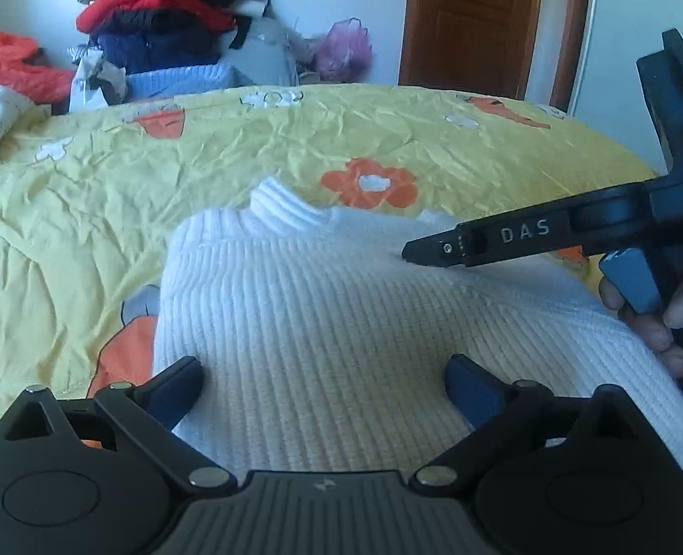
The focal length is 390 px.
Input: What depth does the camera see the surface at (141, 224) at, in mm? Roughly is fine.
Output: 289 millimetres
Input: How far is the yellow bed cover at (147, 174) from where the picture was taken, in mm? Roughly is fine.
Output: 353 millimetres
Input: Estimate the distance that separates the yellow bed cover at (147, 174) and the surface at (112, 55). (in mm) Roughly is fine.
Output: 1286 millimetres
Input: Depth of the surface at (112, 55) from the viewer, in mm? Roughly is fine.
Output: 1135 millimetres
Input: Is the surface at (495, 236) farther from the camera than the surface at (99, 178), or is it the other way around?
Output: the surface at (99, 178)
